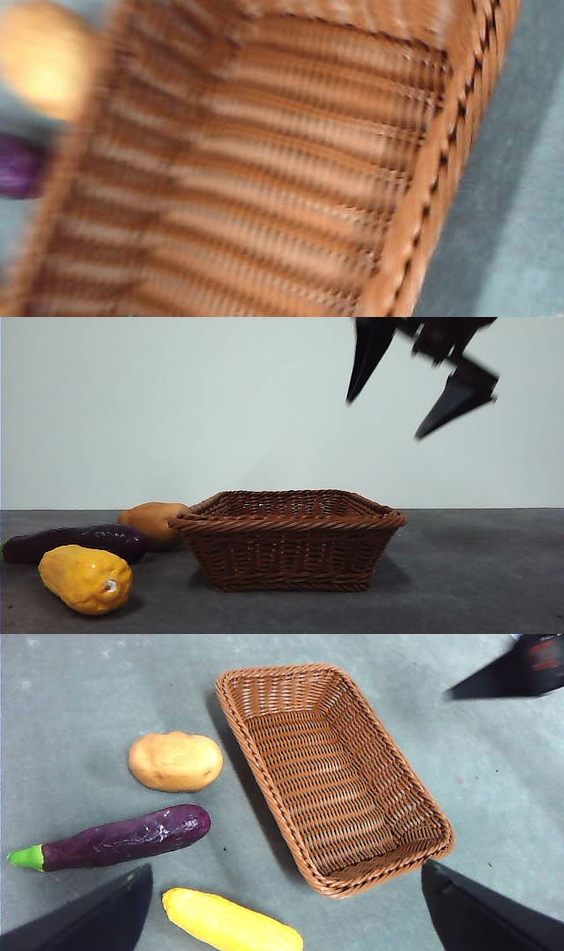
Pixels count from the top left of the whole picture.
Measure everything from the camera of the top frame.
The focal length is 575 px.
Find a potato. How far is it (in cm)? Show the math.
Location: (41, 57)
Endpoints: (17, 97), (70, 10)
Span in the image = √((70 − 17)² + (97 − 10)²) = 102 px
Physical span ≈ 5.6 cm
Depth = focal length × physical span / span in the image = 575 × 5.6 / 102 = 31.6 cm
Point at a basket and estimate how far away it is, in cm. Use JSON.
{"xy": [279, 225], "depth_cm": 30.2}
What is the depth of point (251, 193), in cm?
31.0
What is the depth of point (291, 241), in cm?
29.9
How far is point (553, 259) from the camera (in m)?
0.261
